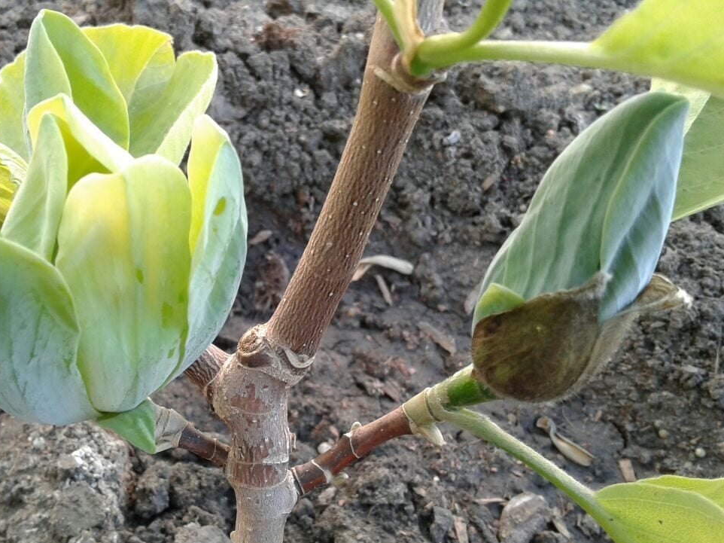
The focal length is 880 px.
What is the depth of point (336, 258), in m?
0.233
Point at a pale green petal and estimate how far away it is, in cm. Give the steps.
Pixel: (129, 278)
Edges: (123, 410), (133, 162)
Span in the image = sqrt((133 - 123)**2 + (410 - 162)**2) = 248 px
True span ~ 5.1 cm
Distance from the camera = focal length * true span / span in the image = 880 * 5.1 / 248 = 18.1 cm
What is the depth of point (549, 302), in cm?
18.2
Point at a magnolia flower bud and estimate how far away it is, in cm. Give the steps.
Pixel: (93, 227)
Edges: (62, 423), (124, 26)
Span in the image = sqrt((124 - 62)**2 + (423 - 26)**2) = 402 px
True span ~ 8.6 cm
Distance from the camera = focal length * true span / span in the image = 880 * 8.6 / 402 = 18.8 cm
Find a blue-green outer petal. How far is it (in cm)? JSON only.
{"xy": [8, 319], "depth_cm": 18.1}
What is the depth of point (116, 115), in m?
0.228
